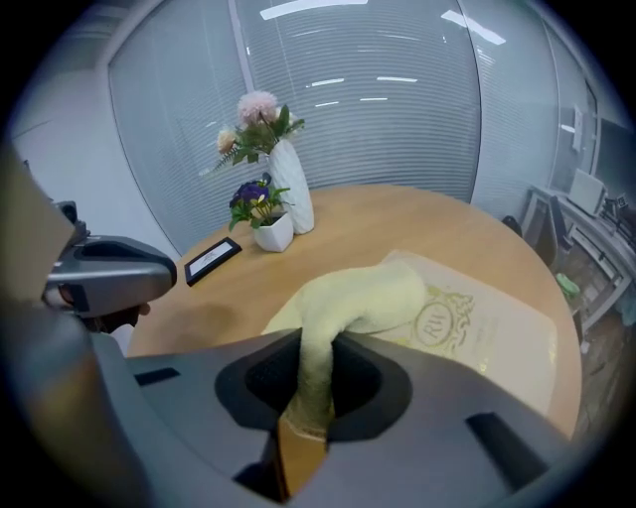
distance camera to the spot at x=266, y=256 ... 30.6 cm
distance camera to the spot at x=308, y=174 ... 65.0 cm
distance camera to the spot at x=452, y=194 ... 65.2 cm
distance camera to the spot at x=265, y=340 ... 8.0 cm
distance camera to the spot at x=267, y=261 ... 29.2 cm
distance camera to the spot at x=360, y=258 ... 24.7 cm
